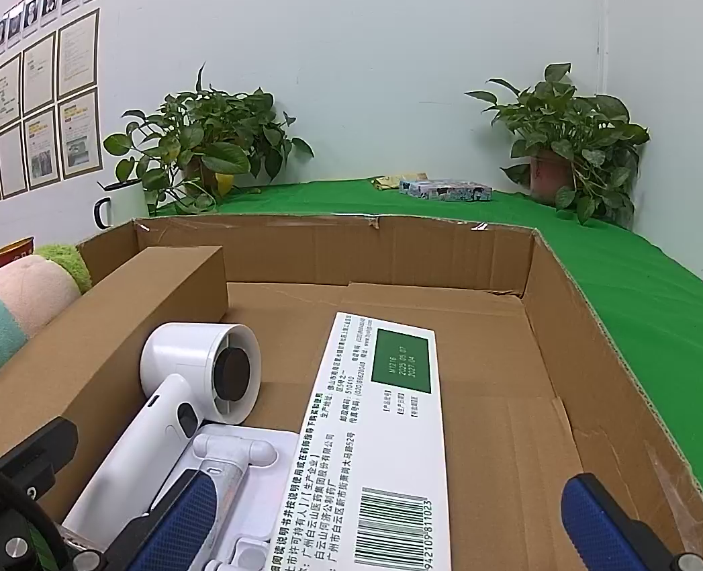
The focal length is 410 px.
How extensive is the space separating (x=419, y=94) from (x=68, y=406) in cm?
117.9

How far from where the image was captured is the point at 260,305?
0.387 m

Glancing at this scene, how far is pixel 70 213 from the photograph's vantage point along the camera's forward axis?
145.8 centimetres

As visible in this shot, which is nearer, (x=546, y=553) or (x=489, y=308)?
(x=546, y=553)

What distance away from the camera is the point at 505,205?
0.926 metres

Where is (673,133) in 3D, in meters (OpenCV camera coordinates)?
(0.651, -0.354, 0.627)

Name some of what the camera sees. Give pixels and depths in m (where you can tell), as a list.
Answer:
- red cup (15, 251)
- small patterned box (445, 191): 0.918 m
- open cardboard tray (614, 362): 0.168 m
- long brown box (116, 332): 0.212 m
- white mug (116, 211): 0.705 m
- white folding stand (250, 480): 0.167 m

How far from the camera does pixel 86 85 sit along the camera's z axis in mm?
1257

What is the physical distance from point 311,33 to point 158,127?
0.534 meters

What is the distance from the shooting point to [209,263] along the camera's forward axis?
0.322 metres

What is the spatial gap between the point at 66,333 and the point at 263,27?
48.53 inches

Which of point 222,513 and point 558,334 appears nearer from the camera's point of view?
point 222,513

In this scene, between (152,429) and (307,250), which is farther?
(307,250)

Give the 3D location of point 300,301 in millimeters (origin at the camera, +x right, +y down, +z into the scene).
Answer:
(-48, 15, 391)

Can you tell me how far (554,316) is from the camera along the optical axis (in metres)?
0.272

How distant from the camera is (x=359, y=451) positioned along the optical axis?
0.498 ft

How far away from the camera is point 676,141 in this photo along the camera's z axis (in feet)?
2.022

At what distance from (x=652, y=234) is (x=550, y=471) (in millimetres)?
798
